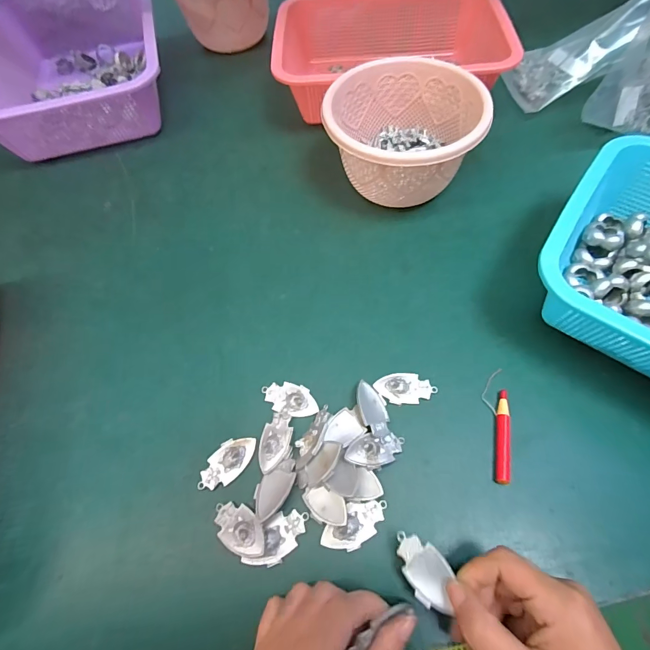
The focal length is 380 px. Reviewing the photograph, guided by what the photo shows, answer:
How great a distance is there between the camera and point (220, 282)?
36.0cm

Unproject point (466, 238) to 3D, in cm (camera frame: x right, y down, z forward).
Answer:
(13.7, -8.4, 35.6)

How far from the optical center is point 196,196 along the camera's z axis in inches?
16.32

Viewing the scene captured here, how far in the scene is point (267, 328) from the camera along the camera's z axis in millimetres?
335

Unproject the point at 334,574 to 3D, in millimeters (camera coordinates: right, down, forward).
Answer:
(6, 156, 244)

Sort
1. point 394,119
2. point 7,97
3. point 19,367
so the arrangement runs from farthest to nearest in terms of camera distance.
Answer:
point 7,97 → point 394,119 → point 19,367

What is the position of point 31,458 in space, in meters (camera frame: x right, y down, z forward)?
(-0.223, 0.101, 0.298)

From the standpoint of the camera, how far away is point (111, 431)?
30.3 cm

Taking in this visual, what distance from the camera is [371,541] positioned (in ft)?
0.83

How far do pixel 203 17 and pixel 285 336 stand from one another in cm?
46.7

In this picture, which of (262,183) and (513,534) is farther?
(262,183)

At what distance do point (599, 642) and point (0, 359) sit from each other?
0.46 meters

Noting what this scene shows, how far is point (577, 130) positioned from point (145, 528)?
562mm

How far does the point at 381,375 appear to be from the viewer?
1.000 feet

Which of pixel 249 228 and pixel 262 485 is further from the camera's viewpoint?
pixel 249 228

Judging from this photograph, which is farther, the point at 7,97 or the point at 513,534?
the point at 7,97

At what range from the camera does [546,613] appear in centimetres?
18.6

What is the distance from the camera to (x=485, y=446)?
274mm

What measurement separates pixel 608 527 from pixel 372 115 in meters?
0.41

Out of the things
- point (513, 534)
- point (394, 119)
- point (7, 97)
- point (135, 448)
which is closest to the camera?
point (513, 534)

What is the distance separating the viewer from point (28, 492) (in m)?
0.29

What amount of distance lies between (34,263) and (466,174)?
466 millimetres

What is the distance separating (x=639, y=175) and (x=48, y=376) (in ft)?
1.74
